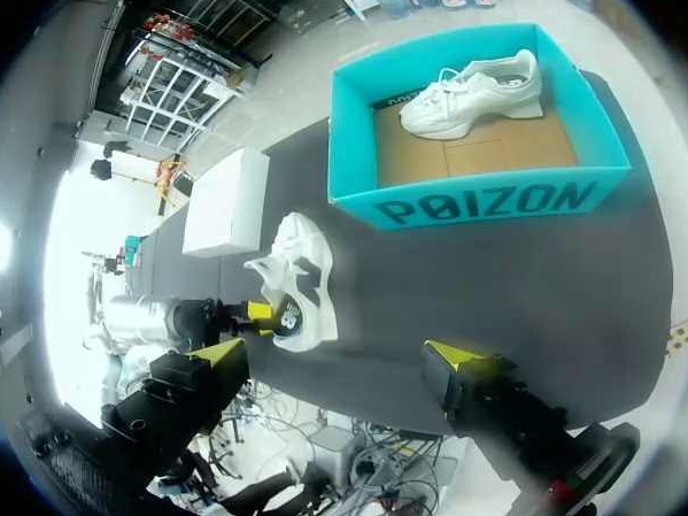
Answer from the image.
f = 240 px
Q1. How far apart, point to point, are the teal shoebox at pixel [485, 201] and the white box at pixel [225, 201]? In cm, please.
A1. 61.1

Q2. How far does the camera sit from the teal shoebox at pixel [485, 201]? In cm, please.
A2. 26.6

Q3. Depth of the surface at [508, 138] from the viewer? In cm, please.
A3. 31.3

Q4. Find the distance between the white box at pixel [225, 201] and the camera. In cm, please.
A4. 60.0

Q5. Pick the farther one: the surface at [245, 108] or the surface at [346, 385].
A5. surface at [245, 108]

